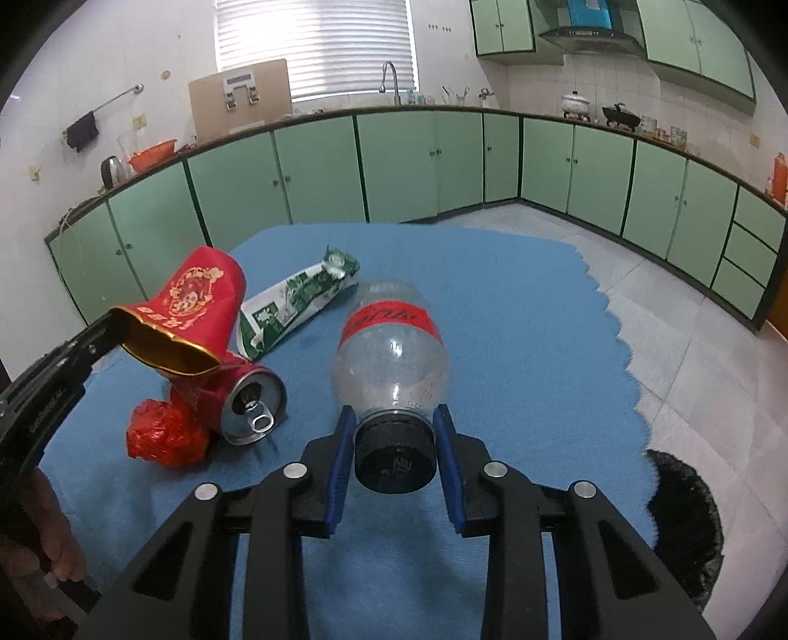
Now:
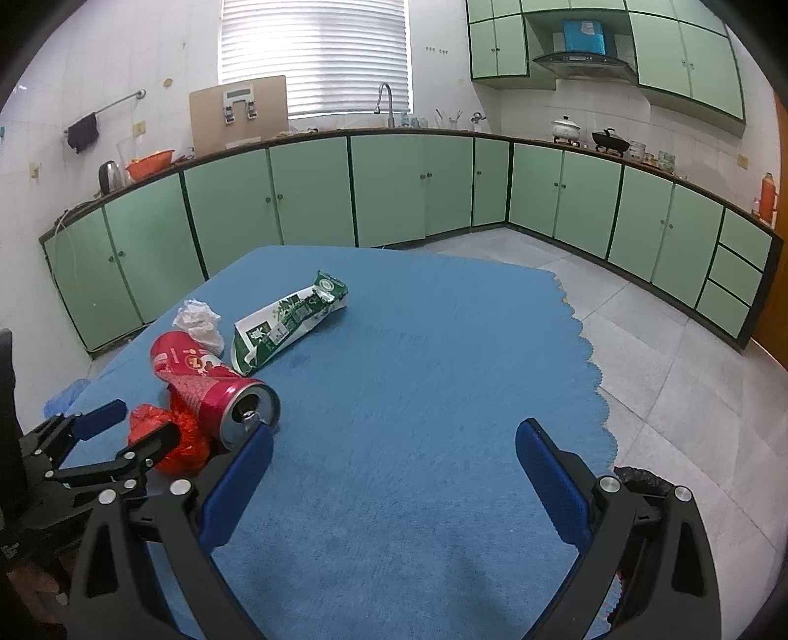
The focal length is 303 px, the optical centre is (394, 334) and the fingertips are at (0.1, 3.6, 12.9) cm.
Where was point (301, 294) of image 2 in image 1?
[310, 272]
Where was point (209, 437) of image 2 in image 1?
[207, 430]
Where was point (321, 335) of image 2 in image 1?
[332, 313]
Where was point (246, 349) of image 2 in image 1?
[253, 332]
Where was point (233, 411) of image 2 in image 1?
[234, 402]
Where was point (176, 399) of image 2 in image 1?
[174, 391]
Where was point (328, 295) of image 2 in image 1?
[338, 271]
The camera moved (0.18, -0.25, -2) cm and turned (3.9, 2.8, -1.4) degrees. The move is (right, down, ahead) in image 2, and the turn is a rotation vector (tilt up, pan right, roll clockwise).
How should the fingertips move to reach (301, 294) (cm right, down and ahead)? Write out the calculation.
In image 1: (310, 272)
Lens distortion: small
Corrected for the turn = (310, 272) rotated by (-3.9, -2.8, 1.4) degrees = (296, 290)
Parallax in x = 296 - 301 = -5 px, too small to triangulate
Depth by eye: about 30.9 cm
Right of the camera: about -9.9 cm
Down from the camera: about -4.3 cm
Offset = (right, down, depth) - fingertips = (-9.9, -4.3, 30.9) - (0.1, 3.6, 12.9) = (-10.0, -7.9, 18.0) cm
Between the fingers? no
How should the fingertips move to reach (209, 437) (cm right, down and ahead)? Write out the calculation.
In image 1: (207, 430)
Lens distortion: too large to triangulate
Depth by eye: about 17.3 cm
Right of the camera: about -12.9 cm
Down from the camera: about 7.2 cm
Offset = (right, down, depth) - fingertips = (-12.9, 7.2, 17.3) - (0.1, 3.6, 12.9) = (-13.0, 3.6, 4.4) cm
Between the fingers? no
